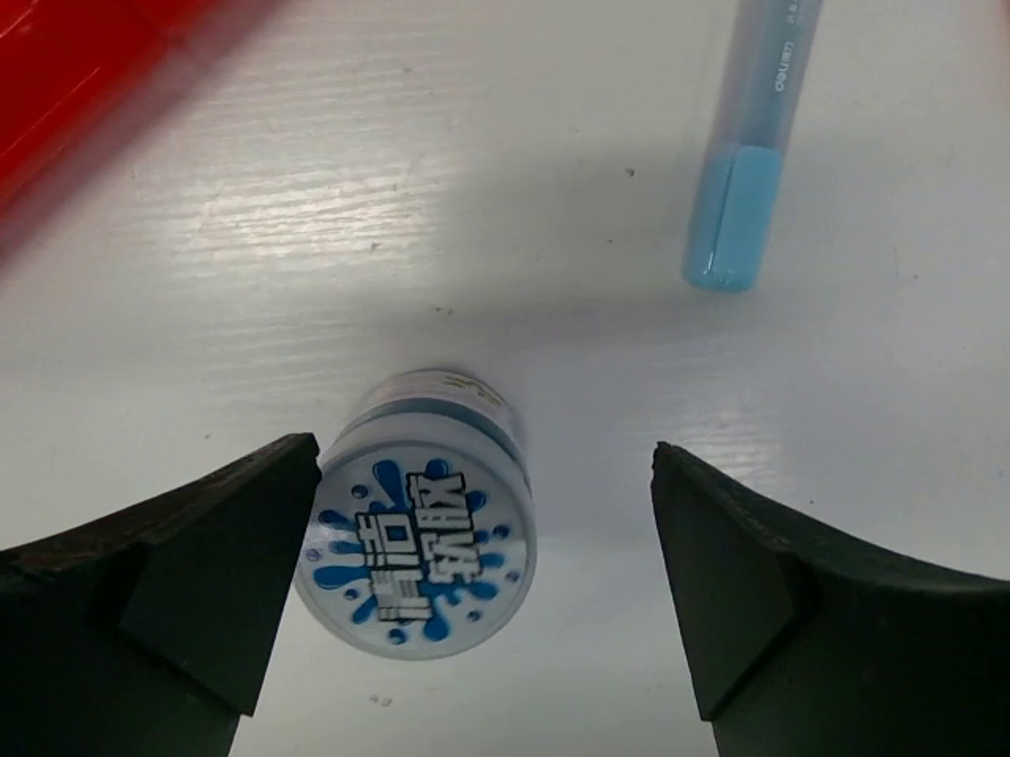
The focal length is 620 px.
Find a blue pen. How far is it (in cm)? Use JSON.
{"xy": [774, 35], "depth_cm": 18.3}
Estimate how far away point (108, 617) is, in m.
0.073
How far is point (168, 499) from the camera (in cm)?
10.1
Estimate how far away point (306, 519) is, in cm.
14.4
